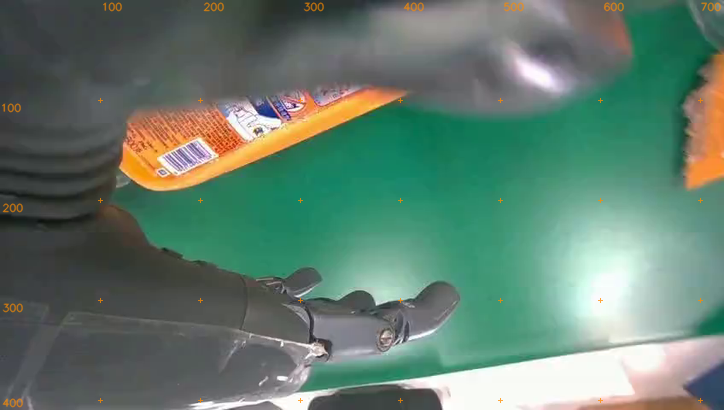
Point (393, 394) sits sixty-nine centimetres from the camera.
